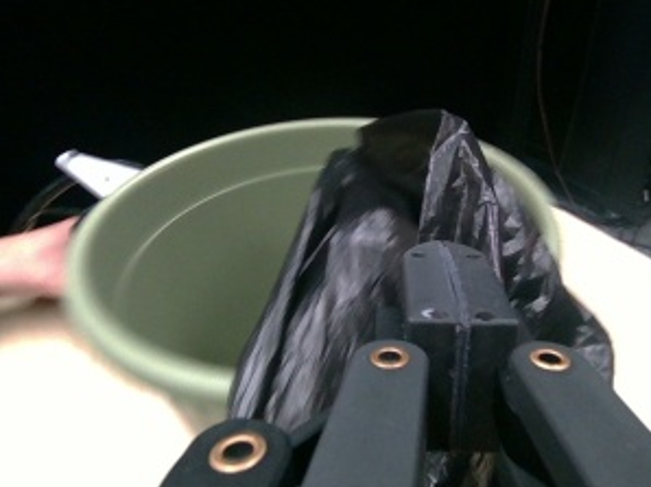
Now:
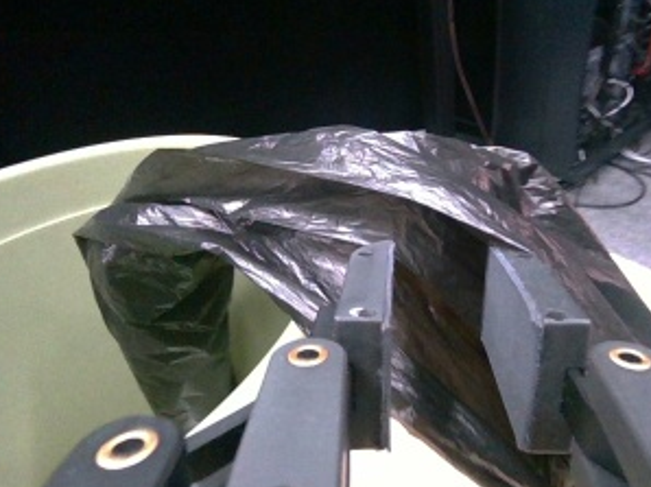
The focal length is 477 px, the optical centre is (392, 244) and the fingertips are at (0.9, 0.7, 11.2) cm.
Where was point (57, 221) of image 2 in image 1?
[265, 178]
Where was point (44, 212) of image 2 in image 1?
[259, 169]
